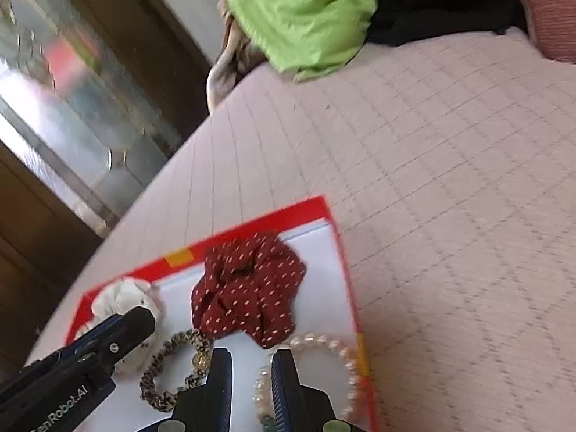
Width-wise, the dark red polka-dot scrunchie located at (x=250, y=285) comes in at 0.067 m.
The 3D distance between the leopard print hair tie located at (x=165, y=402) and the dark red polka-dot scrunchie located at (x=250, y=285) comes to 0.100 m.
